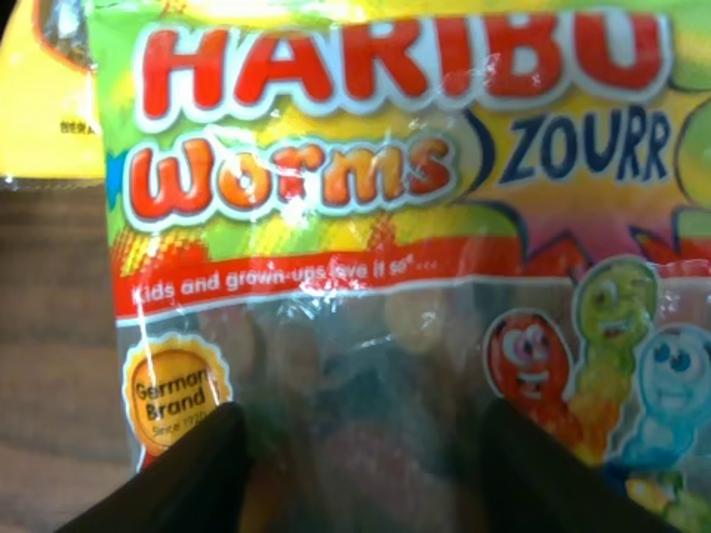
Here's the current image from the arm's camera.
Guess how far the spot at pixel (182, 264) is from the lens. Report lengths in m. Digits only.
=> 0.091
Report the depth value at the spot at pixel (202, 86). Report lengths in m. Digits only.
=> 0.094
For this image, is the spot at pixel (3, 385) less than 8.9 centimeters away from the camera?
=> no
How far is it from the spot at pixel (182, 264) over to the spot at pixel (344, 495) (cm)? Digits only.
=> 5.4
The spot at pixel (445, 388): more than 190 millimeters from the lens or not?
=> no
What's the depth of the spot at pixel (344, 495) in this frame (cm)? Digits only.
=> 9.1
